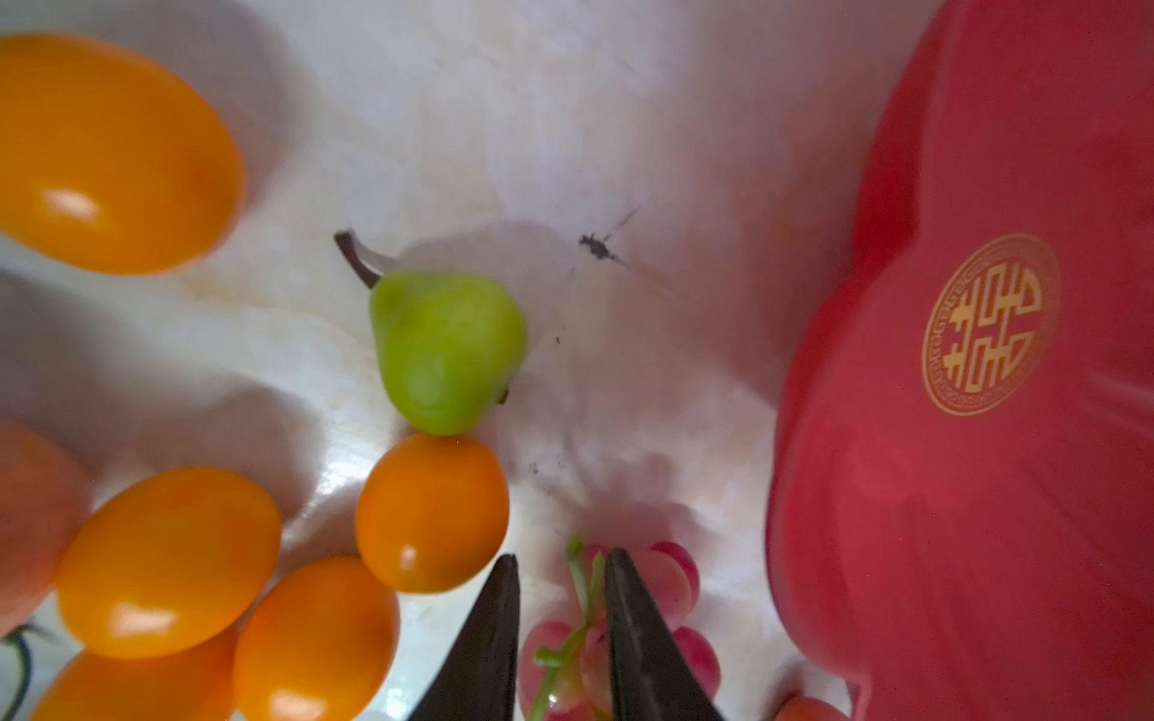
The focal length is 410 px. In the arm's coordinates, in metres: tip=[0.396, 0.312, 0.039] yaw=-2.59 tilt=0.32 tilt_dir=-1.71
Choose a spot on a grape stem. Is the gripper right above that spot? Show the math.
Grape stem: pixel (581, 587)
Going straight down, the gripper lands at: (539, 508)
Error right in the image ≈ 0.009 m
Error up in the image ≈ -0.015 m
Image right, in the arm's axes = (cos(yaw), sin(yaw)) = (cos(-2.59), sin(-2.59)) = (-0.852, -0.524)
Image up, in the arm's axes = (-sin(yaw), cos(yaw)) = (0.524, -0.852)
Move = error right × image right + error up × image up = 0.009 × (-0.852, -0.524) + (-0.015) × (0.524, -0.852) = (-0.016, 0.008) m
New position = tip + move = (0.396, 0.312) + (-0.016, 0.008) = (0.380, 0.320) m
Distance to move = √((-0.016)² + 0.008²) = 0.018 m
Lined up (within 0.02 m)? 0.018 < 0.02, so yes
